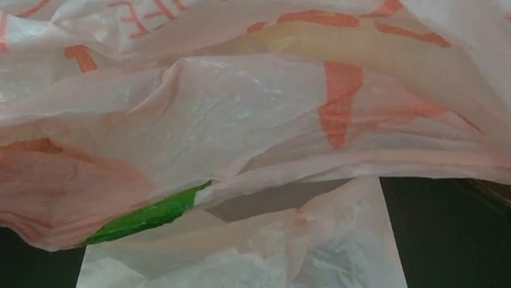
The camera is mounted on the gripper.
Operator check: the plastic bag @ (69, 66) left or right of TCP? left
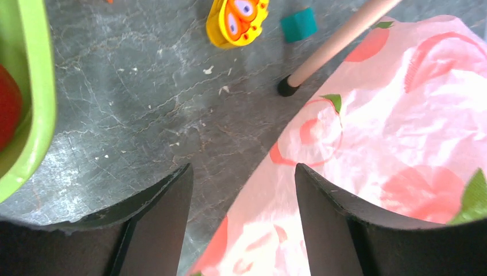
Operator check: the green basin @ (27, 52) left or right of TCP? left
